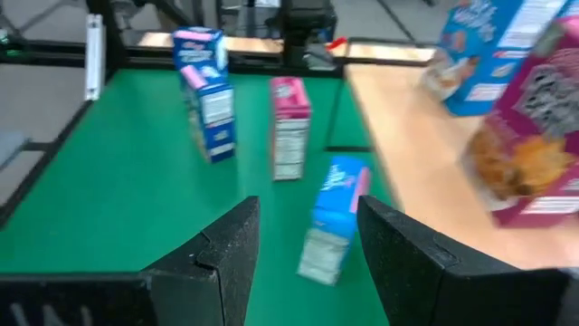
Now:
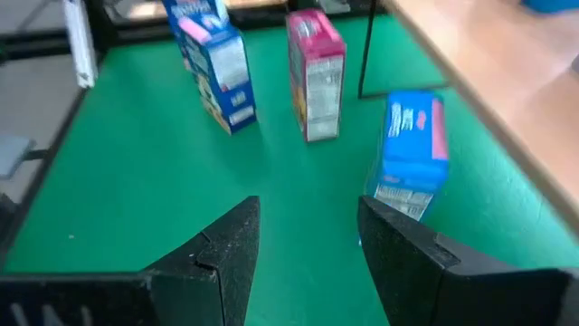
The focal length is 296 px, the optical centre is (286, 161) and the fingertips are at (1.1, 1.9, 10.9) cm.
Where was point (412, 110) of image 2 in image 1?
[345, 172]
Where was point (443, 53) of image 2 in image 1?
[376, 135]
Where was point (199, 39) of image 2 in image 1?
[196, 86]
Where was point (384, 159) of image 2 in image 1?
[316, 207]
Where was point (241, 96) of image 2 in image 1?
[223, 133]
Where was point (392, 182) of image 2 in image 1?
[319, 226]
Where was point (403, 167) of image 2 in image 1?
[328, 215]
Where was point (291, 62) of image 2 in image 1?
[270, 112]
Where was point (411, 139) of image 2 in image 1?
[338, 194]
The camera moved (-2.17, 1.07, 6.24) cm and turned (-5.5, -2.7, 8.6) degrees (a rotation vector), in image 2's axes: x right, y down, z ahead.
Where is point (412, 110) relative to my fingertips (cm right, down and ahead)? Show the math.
In image 1: (345, 172)
Lens distortion: small
With the camera's turn undone = (345, 172) rotated by (5.5, 2.7, -8.6) degrees = (359, 133)
Shift in x = 359 − 412 = -53 px
Pixels from centre = 359 − 286 = 73 px
Depth = (focal length × move right − pixels from centre × move ahead) ÷ shift = (296 × (-2.17) − 73 × 6.24) ÷ (-53) = (-642.32 − 455.52) ÷ (-53) = -1097.84 ÷ (-53) = 20.7 cm
Right of the camera ≈ 9.0 cm
Down from the camera ≈ -3.7 cm
From the fingertips = (right, down, depth) − fingertips = (9.0, -3.7, 20.7) − (1.1, 1.9, 10.9) = (7.9, -5.6, 9.8) cm
Would the fingertips close on that exact spot? no
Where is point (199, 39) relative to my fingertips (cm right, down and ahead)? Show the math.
In image 1: (196, 86)
Lens distortion: small
With the camera's turn undone = (196, 86) rotated by (5.5, 2.7, -8.6) degrees = (196, 70)
Shift in y = 70 − 39 = 31 px
Pixels from centre = 70 − 161 = -91 px
Depth = (focal length × move down − pixels from centre × move ahead) ÷ shift = (296 × 1.07 − (-91) × 6.24) ÷ 31 = (316.72 − (-567.84)) ÷ 31 = 884.56 ÷ 31 = 28.5 cm
Right of the camera ≈ -8.4 cm
Down from the camera ≈ -11.9 cm
From the fingertips = (right, down, depth) − fingertips = (-8.4, -11.9, 28.5) − (1.1, 1.9, 10.9) = (-9.5, -13.8, 17.6) cm
Would the fingertips close on that exact spot? no
